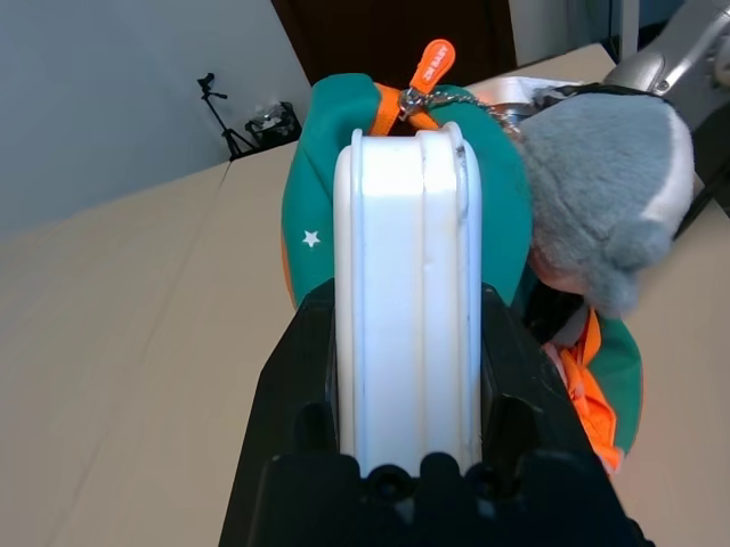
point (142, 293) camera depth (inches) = 22.4
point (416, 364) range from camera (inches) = 3.6
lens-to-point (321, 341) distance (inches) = 3.7
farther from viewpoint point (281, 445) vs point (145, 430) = point (145, 430)
